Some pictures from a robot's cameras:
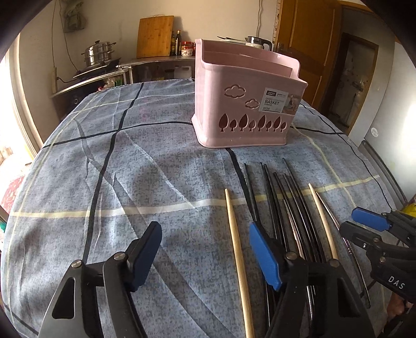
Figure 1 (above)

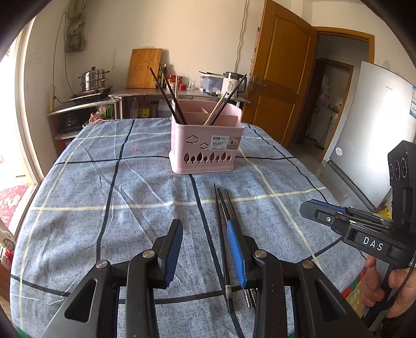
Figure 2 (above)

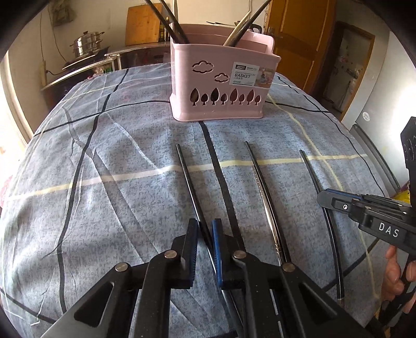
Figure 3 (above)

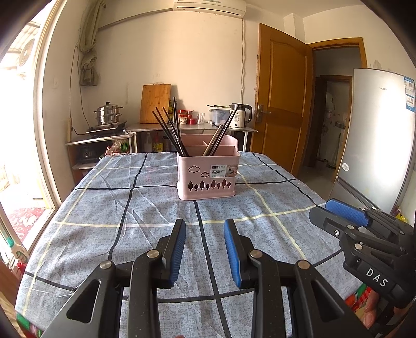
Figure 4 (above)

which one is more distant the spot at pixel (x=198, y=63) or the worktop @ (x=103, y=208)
the spot at pixel (x=198, y=63)
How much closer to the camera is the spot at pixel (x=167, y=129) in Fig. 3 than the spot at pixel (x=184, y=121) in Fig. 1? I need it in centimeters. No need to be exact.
6 cm
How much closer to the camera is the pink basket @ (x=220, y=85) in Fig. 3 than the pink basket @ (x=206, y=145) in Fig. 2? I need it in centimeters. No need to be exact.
14 cm
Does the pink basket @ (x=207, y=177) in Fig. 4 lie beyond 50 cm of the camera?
no
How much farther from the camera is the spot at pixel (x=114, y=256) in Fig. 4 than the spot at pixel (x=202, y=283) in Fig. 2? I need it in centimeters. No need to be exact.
4 cm
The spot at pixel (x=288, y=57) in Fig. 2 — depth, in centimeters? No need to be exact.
roughly 111 cm
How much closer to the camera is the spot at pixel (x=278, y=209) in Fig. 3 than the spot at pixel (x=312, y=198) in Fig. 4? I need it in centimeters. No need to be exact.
26 cm
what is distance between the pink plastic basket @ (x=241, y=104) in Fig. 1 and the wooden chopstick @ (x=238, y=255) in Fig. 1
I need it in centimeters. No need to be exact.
roughly 16 cm
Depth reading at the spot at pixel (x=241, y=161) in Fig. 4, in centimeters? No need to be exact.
roughly 65 cm
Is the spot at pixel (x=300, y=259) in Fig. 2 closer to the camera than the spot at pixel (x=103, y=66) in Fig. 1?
yes
